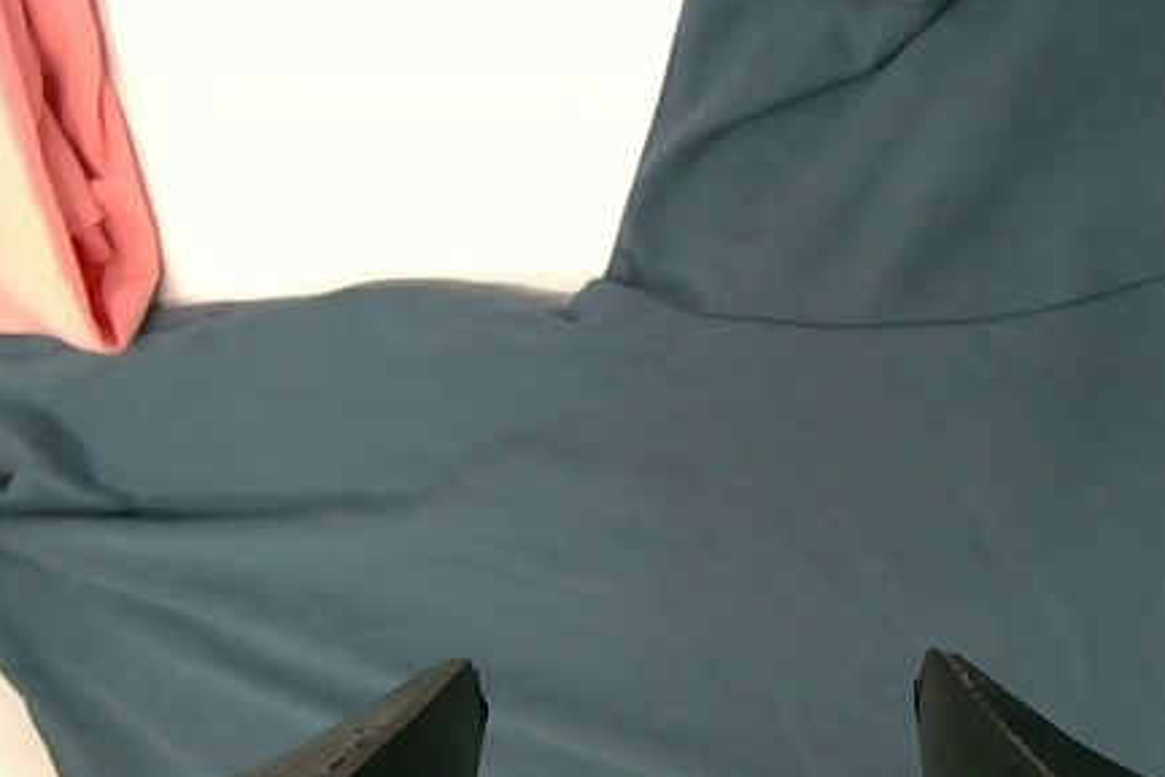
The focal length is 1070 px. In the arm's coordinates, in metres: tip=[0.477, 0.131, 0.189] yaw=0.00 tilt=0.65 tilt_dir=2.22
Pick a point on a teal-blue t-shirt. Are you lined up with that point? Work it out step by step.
Teal-blue t-shirt: pixel (947, 422)
Where the gripper would land if lowered vertically: (966, 412)
Offset right in the image ≈ -0.005 m
Offset up in the image ≈ -0.003 m
Image right, in the arm's axes = (cos(yaw), sin(yaw)) = (cos(0.00), sin(0.00)) = (1.000, 0.000)
Image up, in the arm's axes = (-sin(yaw), cos(yaw)) = (0.000, 1.000)
Move = offset right × image right + offset up × image up = -0.005 × (1.000, 0.000) + (-0.003) × (0.000, 1.000) = (-0.005, -0.003) m
Target = tip + move = (0.477, 0.131) + (-0.005, -0.003) = (0.472, 0.128) m
Length of the move = √((-0.005)² + (-0.003)²) = 0.006 m
Lined up (within 0.02 m)? 0.006 < 0.02, so yes
